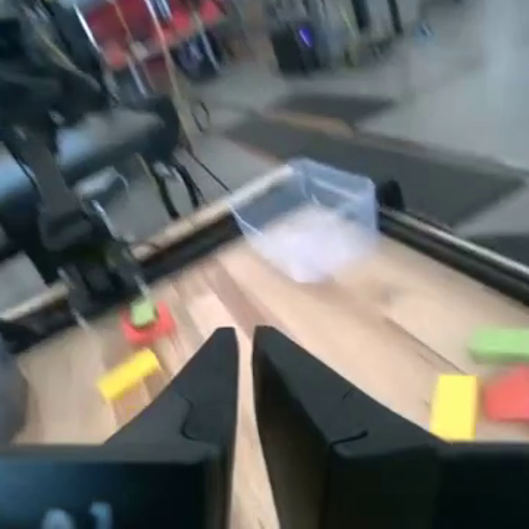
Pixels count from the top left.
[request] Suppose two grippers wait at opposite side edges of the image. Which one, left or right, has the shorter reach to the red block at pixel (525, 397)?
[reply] right
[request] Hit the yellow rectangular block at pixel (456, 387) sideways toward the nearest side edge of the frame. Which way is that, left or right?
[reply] right
